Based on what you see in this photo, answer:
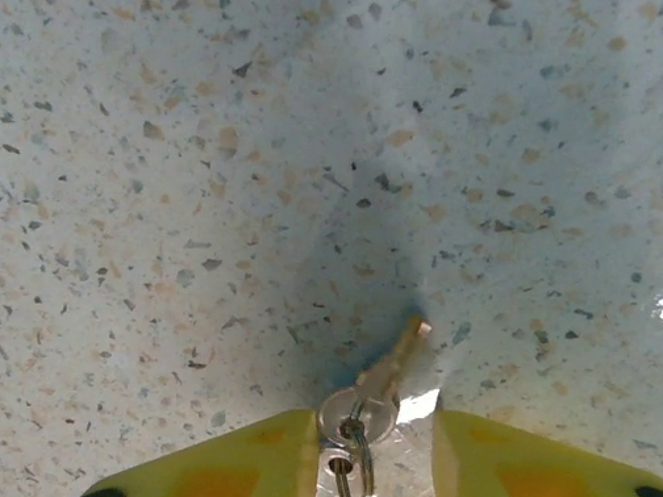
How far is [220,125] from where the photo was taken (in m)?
0.082

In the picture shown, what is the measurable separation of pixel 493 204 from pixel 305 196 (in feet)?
0.095

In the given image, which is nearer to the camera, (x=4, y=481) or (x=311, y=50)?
(x=311, y=50)

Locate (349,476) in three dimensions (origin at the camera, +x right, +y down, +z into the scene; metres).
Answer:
(0.004, 0.044, 0.099)

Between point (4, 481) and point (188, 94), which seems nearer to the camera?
point (188, 94)

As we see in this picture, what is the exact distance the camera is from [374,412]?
0.091 meters

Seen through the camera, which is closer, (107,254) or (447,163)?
(447,163)

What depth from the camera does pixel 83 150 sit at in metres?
0.092

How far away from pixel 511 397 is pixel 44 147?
0.302 ft

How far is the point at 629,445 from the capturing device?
8.0 cm

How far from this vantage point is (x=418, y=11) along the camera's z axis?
6.8cm

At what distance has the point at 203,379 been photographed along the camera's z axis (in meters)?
0.103

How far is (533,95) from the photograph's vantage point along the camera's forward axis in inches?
2.64

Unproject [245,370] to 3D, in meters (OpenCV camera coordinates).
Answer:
(-0.016, 0.023, 0.099)

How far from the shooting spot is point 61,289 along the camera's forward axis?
106mm

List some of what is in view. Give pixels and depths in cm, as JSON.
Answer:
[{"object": "speckled table", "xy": [207, 120], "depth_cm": 8.3}, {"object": "small metal key", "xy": [388, 380], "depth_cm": 8.9}]

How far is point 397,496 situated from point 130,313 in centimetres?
6.3

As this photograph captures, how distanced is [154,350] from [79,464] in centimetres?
4.3
